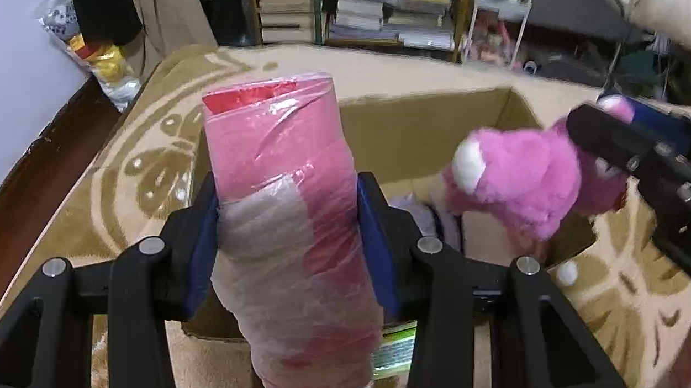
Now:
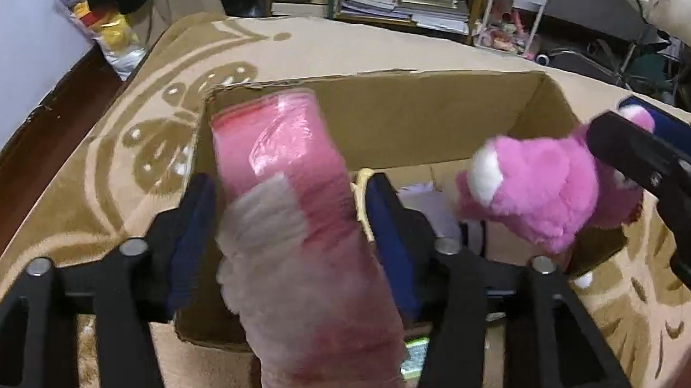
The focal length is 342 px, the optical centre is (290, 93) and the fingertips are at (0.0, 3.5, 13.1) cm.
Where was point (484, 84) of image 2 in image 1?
[460, 102]
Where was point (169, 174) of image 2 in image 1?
[171, 199]
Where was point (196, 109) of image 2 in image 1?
[193, 138]
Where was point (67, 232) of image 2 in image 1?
[76, 255]
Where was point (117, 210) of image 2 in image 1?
[124, 234]
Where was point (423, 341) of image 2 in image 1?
[407, 338]
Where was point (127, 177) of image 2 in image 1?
[131, 205]
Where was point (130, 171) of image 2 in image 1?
[134, 199]
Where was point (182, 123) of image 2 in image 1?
[180, 152]
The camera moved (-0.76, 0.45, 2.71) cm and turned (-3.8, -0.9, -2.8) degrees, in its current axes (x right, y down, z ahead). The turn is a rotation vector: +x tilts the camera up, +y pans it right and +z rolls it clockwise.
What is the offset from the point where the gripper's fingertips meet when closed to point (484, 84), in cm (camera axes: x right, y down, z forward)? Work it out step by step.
Match in image 1: (460, 102)
Lens distortion: too large to triangulate
Depth by eye ≈ 20.7 cm
Right of the camera ≈ 13.3 cm
Down from the camera ≈ -0.6 cm
Offset = (right, down, depth) − fingertips = (13.3, -0.6, 20.7) − (0.0, 3.5, 13.1) = (13.3, -4.1, 7.6) cm
If I closed now, would that point be between the fingertips? no
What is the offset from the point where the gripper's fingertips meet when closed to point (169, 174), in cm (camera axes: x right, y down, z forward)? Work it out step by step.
Match in image 1: (171, 199)
Lens distortion: small
Corrected for the turn = (171, 199) rotated by (3.8, 0.9, 2.8) degrees = (175, 168)
Parallax in x = 175 − 169 = 6 px, too small to triangulate
Depth by eye ≈ 30.2 cm
Right of the camera ≈ -11.4 cm
Down from the camera ≈ 7.7 cm
Offset = (right, down, depth) − fingertips = (-11.4, 7.7, 30.2) − (0.0, 3.5, 13.1) = (-11.4, 4.2, 17.1) cm
If I closed now, would that point be between the fingertips? no
